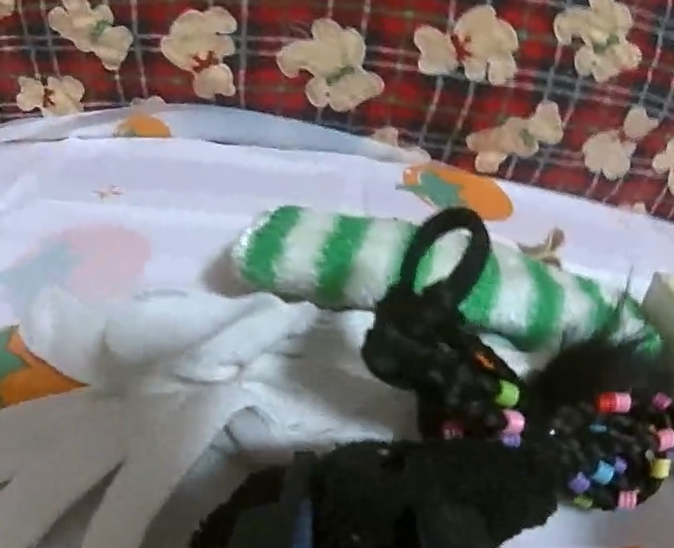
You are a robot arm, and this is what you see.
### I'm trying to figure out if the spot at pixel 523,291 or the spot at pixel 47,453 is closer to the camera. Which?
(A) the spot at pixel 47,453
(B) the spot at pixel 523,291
A

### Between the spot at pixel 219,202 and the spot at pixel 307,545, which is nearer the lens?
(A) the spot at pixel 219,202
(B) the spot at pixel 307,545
B

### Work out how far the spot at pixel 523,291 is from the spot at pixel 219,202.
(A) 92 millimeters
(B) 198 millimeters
B

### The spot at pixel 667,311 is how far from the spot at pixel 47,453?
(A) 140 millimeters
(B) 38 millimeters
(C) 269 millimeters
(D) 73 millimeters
C

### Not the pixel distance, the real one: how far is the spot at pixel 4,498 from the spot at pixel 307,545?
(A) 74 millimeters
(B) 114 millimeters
B

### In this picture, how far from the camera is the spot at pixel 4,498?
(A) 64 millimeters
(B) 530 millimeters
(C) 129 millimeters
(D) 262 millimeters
C

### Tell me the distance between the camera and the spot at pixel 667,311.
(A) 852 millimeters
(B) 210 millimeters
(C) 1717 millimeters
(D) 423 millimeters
B

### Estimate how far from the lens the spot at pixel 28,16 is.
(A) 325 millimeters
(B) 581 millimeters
A

